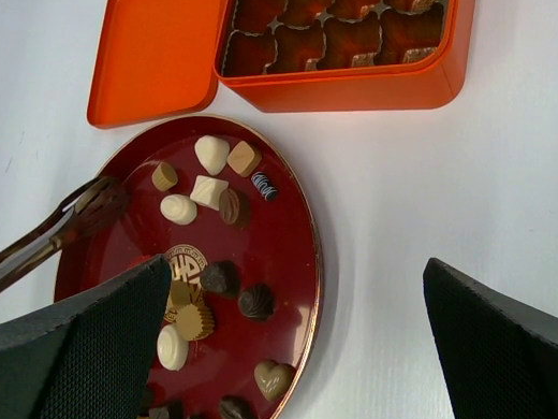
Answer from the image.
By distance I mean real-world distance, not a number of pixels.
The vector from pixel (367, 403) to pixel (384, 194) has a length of 14.4 centimeters.
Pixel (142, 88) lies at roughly 47.4 centimeters from the camera.
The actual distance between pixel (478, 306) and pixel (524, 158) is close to 19.7 centimeters.
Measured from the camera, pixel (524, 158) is 25.8 centimeters away.
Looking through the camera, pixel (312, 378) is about 30.0 centimeters away.
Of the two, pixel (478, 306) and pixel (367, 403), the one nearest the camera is pixel (478, 306).
